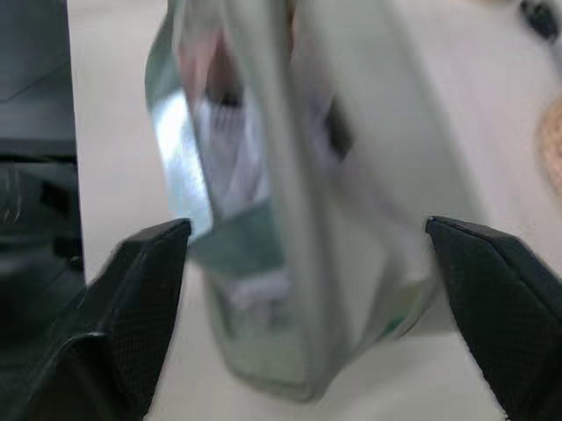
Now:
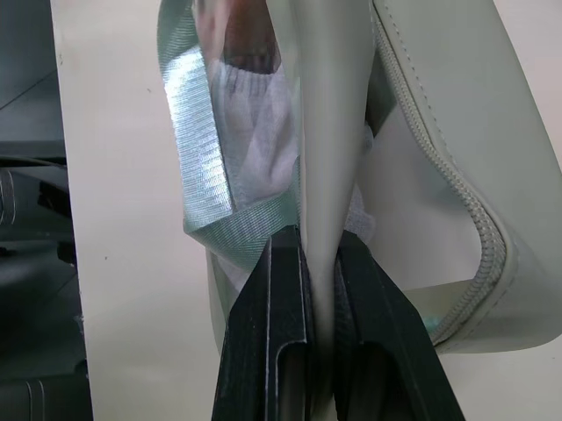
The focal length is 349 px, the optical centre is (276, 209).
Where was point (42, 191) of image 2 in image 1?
[44, 189]
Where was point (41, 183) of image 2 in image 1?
[44, 182]
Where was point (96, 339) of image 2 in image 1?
hidden
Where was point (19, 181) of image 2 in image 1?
[24, 178]
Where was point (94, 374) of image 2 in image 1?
hidden
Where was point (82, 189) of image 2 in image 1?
[89, 192]
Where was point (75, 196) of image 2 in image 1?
[83, 198]
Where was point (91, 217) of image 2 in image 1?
[96, 217]
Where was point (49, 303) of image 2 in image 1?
[39, 297]
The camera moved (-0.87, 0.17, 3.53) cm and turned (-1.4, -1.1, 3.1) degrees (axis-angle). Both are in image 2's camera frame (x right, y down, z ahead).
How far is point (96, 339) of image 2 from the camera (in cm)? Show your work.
Match in image 1: hidden, so can't triangulate
Depth: about 19.1 cm
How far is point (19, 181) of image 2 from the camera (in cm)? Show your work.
Match in image 1: (24, 178)
Lens distortion: small
Without the rotation = (24, 178) rotated by (1.4, 1.1, -3.1) degrees = (32, 183)
Parallax in x = 32 - 19 = 13 px
Pixels from centre = 32 - 276 = -244 px
Depth = (focal length * move right - pixels from centre * move ahead) / parallax = (349 * (-0.87) - (-244) * 3.53) / 13 = (-303.63 - (-861.32)) / 13 = 557.69 / 13 = 42.9 cm
